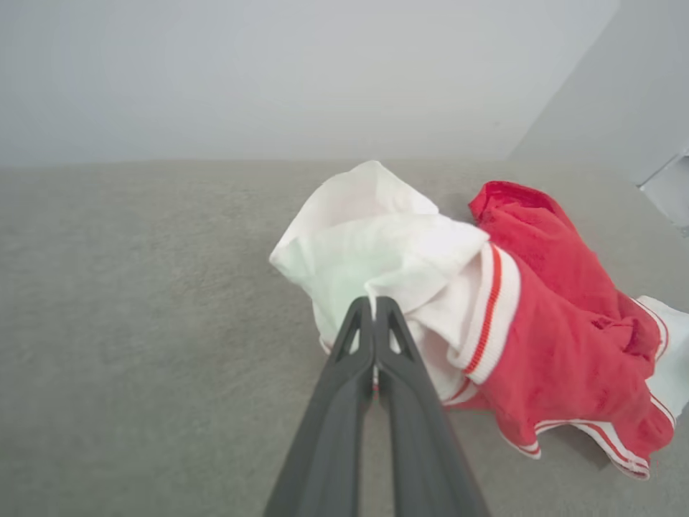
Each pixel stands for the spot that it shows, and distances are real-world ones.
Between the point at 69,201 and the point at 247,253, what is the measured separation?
0.431 ft

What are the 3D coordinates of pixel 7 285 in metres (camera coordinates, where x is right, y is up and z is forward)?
(-0.200, -0.016, 0.220)

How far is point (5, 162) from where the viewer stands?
0.340 m

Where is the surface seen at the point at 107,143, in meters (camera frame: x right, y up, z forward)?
(-0.239, 0.116, 0.369)

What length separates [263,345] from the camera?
22.6 centimetres

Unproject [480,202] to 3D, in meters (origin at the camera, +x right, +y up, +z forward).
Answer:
(0.124, 0.051, 0.309)

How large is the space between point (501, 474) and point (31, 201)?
36.5 cm

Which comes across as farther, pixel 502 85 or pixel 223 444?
pixel 502 85

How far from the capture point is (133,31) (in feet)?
1.002

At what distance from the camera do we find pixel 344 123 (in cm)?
47.2

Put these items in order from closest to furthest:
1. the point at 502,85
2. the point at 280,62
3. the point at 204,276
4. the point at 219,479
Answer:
the point at 219,479, the point at 204,276, the point at 280,62, the point at 502,85

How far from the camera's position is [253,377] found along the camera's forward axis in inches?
8.45

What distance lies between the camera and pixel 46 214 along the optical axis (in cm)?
25.4

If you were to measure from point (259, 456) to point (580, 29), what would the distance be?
709mm

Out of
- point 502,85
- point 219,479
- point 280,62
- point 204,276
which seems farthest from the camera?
point 502,85

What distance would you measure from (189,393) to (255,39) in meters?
0.327

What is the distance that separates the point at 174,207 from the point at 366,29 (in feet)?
0.951

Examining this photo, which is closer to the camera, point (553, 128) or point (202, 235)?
point (202, 235)

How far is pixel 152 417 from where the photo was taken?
0.194m

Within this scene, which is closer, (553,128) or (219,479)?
(219,479)

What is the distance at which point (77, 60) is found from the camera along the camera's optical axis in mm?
305

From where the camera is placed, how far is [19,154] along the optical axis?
13.44 inches

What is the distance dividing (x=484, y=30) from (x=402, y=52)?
0.417ft
